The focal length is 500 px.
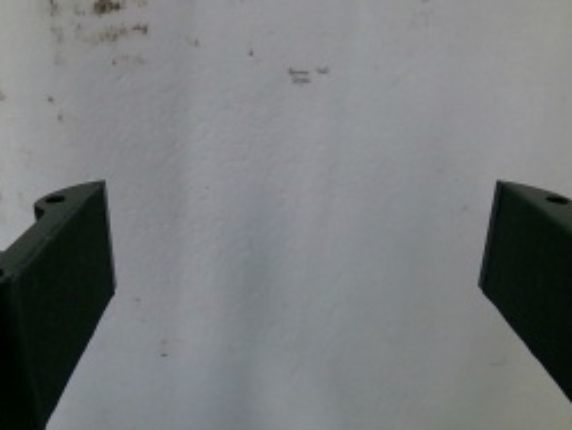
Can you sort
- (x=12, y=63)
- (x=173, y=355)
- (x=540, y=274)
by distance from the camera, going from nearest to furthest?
(x=540, y=274) → (x=12, y=63) → (x=173, y=355)

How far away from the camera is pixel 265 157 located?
0.690 ft

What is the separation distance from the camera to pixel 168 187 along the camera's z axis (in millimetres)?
213

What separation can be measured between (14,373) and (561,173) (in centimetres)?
21.8

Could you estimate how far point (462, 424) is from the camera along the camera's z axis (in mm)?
259

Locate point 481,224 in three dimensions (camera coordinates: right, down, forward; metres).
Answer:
(0.085, 0.004, 0.223)

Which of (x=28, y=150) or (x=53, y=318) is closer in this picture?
(x=53, y=318)

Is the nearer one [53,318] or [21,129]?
[53,318]

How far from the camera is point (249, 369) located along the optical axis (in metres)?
0.245

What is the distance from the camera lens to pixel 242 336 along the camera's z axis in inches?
9.40

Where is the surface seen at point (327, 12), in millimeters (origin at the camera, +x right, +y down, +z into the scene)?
(16, -78, 192)

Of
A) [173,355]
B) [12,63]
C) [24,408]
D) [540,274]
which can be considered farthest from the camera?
[173,355]

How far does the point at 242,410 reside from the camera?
0.253 metres

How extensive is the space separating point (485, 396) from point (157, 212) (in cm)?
18.3

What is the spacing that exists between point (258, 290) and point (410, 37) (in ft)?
0.412

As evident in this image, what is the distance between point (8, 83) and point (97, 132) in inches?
1.61

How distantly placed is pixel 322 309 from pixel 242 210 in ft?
0.199

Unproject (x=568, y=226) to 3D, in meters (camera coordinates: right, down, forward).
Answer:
(0.048, 0.002, 0.088)

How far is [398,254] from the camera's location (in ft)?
0.744

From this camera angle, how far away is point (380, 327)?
9.40 inches

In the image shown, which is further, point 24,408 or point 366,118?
point 366,118

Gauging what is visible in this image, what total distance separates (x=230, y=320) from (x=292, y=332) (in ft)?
0.098

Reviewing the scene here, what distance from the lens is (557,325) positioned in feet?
0.295
